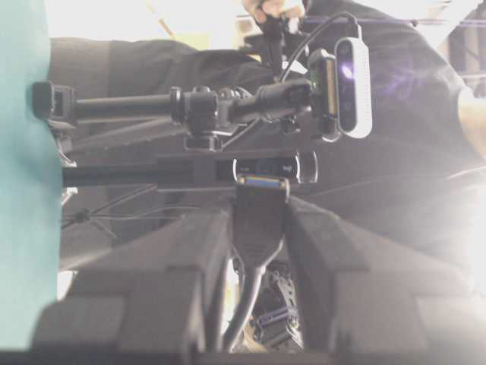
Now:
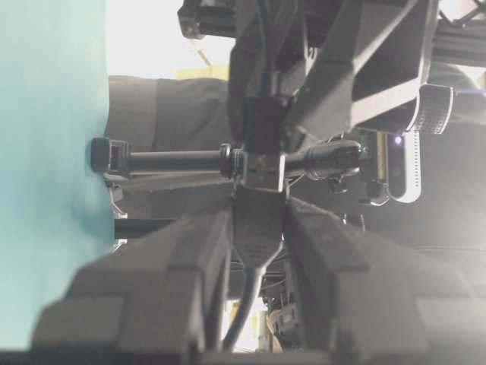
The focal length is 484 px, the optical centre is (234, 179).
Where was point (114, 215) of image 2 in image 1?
[61, 163]
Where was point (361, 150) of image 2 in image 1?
[312, 86]
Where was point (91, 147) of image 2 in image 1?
[32, 92]
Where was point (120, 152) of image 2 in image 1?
[65, 98]
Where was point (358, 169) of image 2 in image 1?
[310, 107]
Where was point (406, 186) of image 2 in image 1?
[357, 120]
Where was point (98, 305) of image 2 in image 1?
on the gripper
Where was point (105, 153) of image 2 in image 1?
[48, 98]
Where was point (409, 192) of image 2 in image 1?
[360, 125]
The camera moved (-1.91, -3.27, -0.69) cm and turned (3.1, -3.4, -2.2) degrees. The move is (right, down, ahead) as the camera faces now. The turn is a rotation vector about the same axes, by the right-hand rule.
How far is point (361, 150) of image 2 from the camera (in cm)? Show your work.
Same point in image 1: (312, 86)
Lens distortion: small
Corrected for the turn = (312, 86) rotated by (-3.1, 3.4, 2.2) degrees = (344, 116)
Parallax in y = 116 - 150 = -34 px
Pixels from centre = 116 - 179 = -63 px
Depth = (focal length · move down - pixels from centre · move ahead) / parallax = (484 · (-3.27) - (-63) · (-0.69)) / (-34) = (-1582.68 - 43.47) / (-34) = -1626.15 / (-34) = 47.8 cm
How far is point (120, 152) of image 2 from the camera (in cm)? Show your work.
Same point in image 1: (65, 98)
Lens distortion: small
Corrected for the turn = (65, 98) rotated by (-3.1, 3.4, 2.2) degrees = (100, 120)
Parallax in y = 120 - 152 = -32 px
Pixels from centre = 120 - 179 = -59 px
Depth = (focal length · move down - pixels from centre · move ahead) / parallax = (484 · (-3.27) - (-59) · (-0.69)) / (-32) = (-1582.68 - 40.71) / (-32) = -1623.39 / (-32) = 50.7 cm
